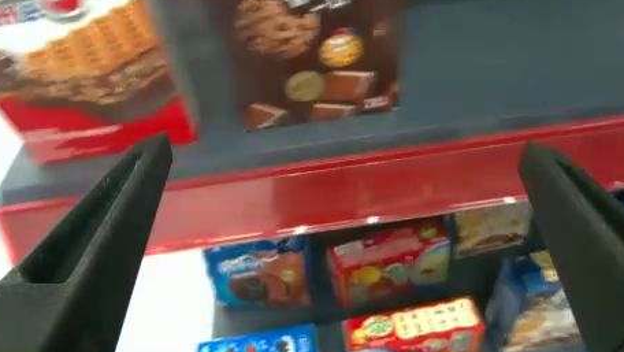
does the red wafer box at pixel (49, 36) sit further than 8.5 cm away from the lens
Yes
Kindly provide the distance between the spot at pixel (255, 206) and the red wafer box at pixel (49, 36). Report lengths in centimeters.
12.7 cm
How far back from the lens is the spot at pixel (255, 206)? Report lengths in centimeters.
24.6 cm
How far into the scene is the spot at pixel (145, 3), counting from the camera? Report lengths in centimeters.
20.1 cm
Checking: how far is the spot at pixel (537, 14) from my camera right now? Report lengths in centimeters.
31.3 cm
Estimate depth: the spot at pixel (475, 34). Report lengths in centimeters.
30.4 cm
